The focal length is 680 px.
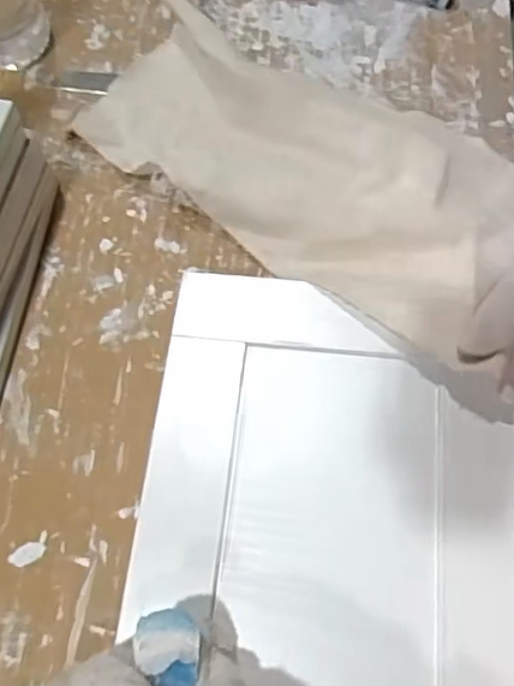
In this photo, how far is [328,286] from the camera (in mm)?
371

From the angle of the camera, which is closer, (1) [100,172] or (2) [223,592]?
(2) [223,592]

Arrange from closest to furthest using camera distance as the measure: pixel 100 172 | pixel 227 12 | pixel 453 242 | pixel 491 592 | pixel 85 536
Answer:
1. pixel 491 592
2. pixel 85 536
3. pixel 453 242
4. pixel 100 172
5. pixel 227 12

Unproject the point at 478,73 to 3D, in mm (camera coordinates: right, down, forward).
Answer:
(149, -181, 438)

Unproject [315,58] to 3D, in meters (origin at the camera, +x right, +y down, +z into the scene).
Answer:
(0.040, -0.195, 0.449)

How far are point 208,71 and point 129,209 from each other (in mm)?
113

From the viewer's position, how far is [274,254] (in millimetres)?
388

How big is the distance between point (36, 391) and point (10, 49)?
0.25 meters

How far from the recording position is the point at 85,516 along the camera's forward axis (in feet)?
1.13

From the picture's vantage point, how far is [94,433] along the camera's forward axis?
0.36 m

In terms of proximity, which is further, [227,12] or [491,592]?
[227,12]

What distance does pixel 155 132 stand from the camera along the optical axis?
0.43 m

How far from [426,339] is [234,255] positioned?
12.4 centimetres

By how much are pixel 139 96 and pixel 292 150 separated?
4.52 inches

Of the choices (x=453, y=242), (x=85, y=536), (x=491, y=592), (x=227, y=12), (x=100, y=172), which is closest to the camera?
(x=491, y=592)

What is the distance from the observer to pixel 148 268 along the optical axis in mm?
396

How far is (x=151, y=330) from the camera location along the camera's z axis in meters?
0.38

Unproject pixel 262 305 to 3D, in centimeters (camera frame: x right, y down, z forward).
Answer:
(0.3, -2.2, 36.7)

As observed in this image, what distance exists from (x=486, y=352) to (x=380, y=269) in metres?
0.09

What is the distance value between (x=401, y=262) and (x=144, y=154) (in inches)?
6.85

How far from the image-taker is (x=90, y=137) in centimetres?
42.8

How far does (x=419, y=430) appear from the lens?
34.6 centimetres

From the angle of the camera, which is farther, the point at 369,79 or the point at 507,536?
the point at 369,79
